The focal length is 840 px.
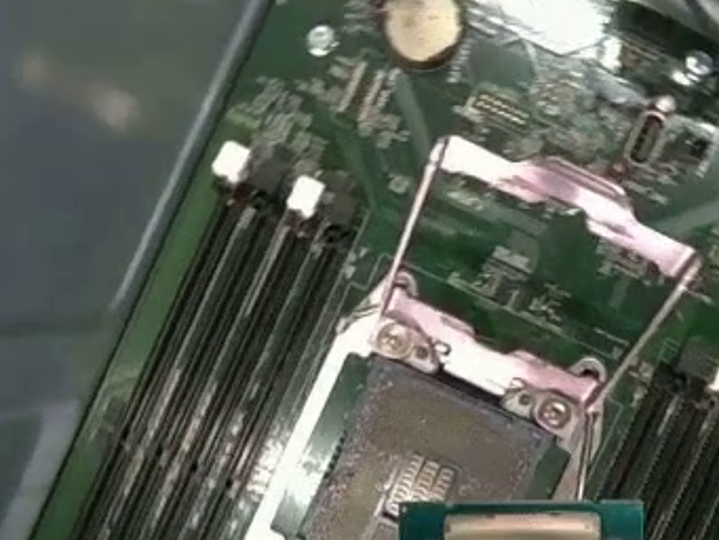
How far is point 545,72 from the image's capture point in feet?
0.726

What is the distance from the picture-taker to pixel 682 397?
209mm

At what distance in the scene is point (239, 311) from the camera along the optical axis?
0.756 ft

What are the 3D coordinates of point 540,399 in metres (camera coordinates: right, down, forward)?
(0.047, 0.034, 0.213)

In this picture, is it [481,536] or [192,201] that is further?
[192,201]

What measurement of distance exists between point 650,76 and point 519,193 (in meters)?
0.047

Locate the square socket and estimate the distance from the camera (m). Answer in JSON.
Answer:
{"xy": [418, 477], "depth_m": 0.220}

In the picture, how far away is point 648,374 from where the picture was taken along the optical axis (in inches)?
8.48

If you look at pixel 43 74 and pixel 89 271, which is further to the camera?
pixel 89 271

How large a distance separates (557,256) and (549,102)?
0.136 feet

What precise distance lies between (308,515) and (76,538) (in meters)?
0.064

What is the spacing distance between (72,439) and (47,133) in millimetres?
105

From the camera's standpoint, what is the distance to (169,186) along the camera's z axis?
0.227m

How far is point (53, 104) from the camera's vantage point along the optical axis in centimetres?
16.3

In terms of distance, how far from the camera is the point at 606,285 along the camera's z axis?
21.8cm

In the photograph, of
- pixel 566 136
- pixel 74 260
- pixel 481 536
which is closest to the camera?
pixel 481 536

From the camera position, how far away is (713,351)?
0.210m

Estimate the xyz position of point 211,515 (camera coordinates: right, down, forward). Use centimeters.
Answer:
(-3.9, 6.6, 23.0)
